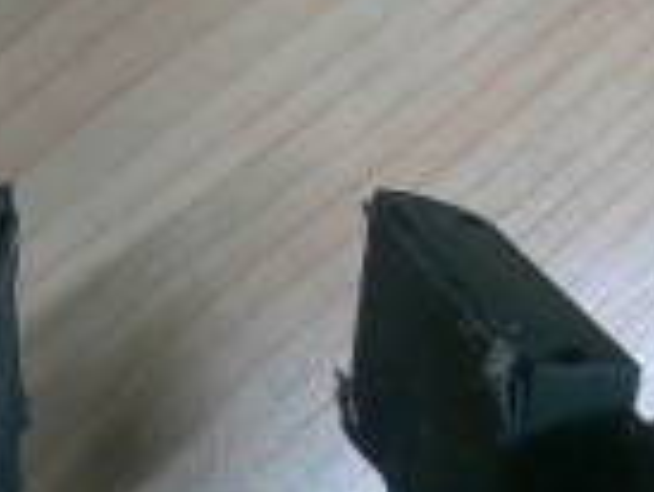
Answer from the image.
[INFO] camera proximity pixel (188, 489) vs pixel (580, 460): Pixel (580, 460)
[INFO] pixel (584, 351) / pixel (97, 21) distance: 0.09 m
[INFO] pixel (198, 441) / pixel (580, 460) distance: 0.07 m
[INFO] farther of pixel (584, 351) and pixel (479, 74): Pixel (479, 74)
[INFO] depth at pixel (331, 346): 0.14 m
